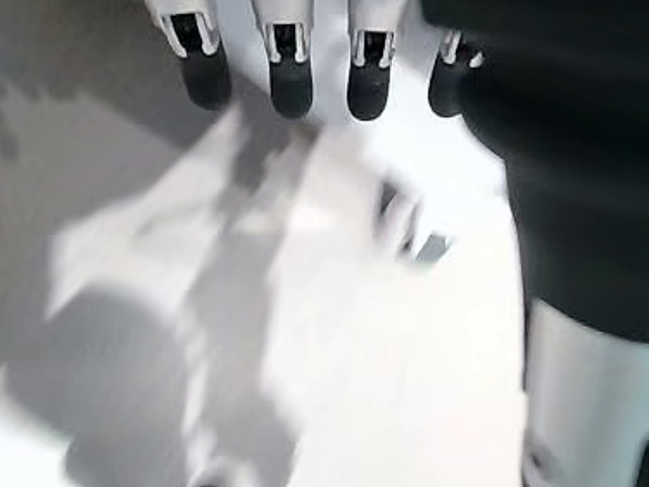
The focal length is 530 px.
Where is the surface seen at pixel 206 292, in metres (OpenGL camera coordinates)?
(-0.143, -0.059, -0.631)

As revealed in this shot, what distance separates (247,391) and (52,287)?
25.1cm

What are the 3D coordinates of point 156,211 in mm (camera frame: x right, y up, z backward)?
(-197, 38, -615)

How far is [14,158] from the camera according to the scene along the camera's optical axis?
0.562 meters

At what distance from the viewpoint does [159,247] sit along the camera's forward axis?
0.613m

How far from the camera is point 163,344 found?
2.000 ft

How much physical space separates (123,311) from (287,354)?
0.669ft

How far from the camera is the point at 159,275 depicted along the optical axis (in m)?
0.612

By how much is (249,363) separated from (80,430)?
0.196 meters

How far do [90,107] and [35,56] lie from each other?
0.241 feet

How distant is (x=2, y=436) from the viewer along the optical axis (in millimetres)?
545

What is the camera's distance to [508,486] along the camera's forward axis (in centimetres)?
78.0

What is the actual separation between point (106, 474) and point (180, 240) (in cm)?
26.9

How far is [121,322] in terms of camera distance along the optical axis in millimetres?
595

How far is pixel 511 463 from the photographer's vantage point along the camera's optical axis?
786mm

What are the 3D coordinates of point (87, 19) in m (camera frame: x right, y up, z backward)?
(-0.265, 0.249, -0.593)

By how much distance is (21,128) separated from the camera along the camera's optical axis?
566 mm
